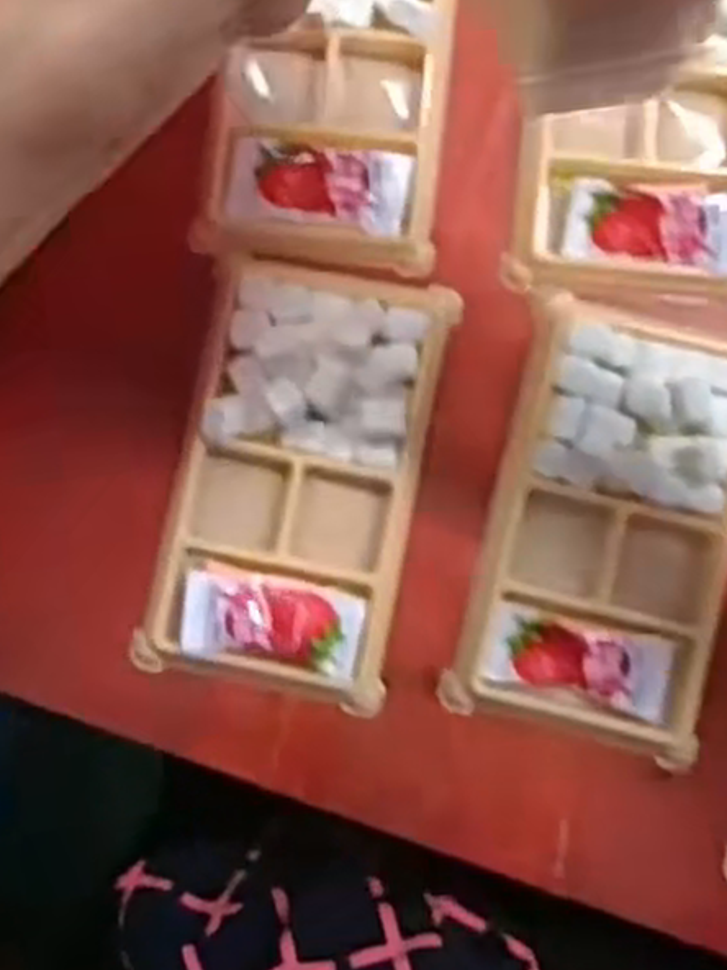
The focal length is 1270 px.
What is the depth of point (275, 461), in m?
0.40
